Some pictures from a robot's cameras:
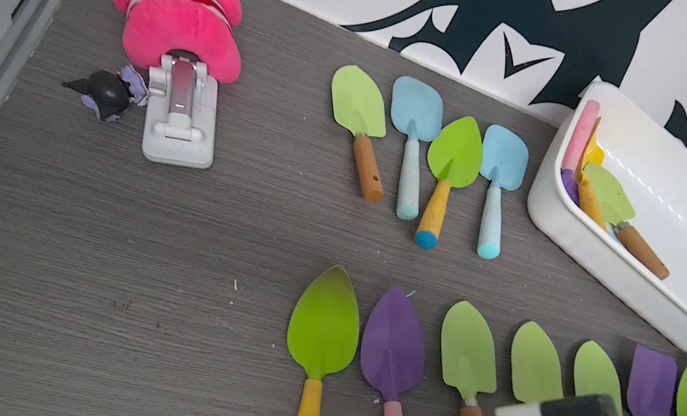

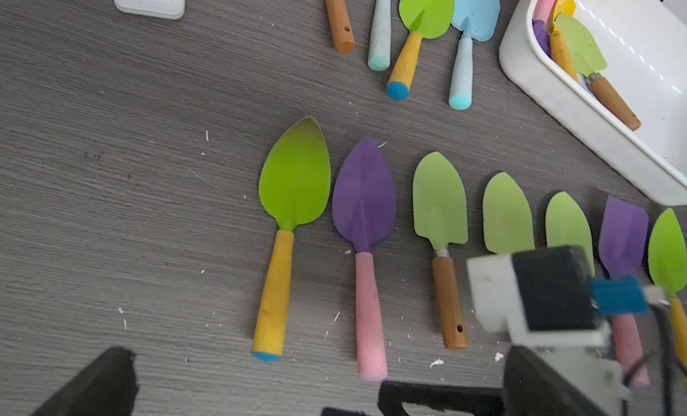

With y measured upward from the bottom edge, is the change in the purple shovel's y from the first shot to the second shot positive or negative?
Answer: Positive
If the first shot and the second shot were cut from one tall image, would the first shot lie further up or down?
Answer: Up
